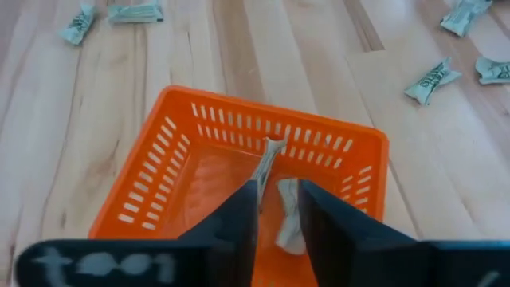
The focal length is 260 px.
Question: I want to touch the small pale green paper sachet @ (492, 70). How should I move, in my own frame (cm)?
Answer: right by 21.1; up by 4.0; forward by 15.4

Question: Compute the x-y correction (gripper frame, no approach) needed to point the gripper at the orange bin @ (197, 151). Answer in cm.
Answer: left by 6.1; down by 2.4

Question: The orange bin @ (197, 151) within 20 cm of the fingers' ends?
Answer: Yep

